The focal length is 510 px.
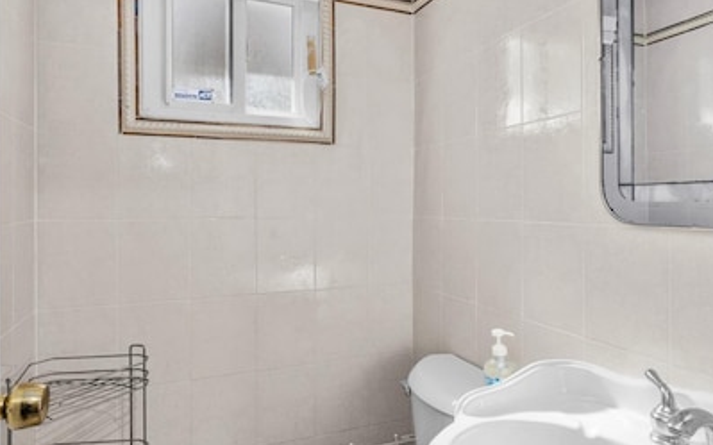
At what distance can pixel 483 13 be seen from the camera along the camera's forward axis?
1507mm

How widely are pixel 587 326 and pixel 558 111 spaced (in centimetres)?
51

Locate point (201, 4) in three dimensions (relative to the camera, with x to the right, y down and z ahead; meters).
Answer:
(-0.51, -0.72, 1.68)

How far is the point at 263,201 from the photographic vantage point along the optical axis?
5.65 feet

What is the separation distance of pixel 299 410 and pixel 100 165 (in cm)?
102

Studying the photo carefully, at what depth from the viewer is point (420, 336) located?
6.16 ft

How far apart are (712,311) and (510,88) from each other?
75cm

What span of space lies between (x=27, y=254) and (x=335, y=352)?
99cm

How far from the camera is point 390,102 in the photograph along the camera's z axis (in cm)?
189

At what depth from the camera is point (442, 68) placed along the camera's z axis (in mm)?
1736

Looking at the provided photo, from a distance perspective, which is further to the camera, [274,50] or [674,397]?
[274,50]

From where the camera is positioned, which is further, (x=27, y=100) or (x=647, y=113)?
(x=27, y=100)

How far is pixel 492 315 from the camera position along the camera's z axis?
4.87 ft

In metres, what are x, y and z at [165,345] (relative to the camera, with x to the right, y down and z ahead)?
(-0.59, 0.38, 1.62)

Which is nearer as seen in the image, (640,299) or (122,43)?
(640,299)

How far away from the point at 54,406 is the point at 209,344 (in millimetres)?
450

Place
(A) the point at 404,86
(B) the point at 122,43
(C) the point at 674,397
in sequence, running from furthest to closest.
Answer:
(A) the point at 404,86
(B) the point at 122,43
(C) the point at 674,397

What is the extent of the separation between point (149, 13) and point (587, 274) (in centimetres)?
147

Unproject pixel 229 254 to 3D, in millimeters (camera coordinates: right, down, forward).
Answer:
(-412, 103, 1685)

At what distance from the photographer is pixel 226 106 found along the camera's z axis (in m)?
1.70

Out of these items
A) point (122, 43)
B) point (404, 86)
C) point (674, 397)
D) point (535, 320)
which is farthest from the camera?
point (404, 86)

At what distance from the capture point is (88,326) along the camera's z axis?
154cm

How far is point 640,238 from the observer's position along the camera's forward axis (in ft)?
3.38
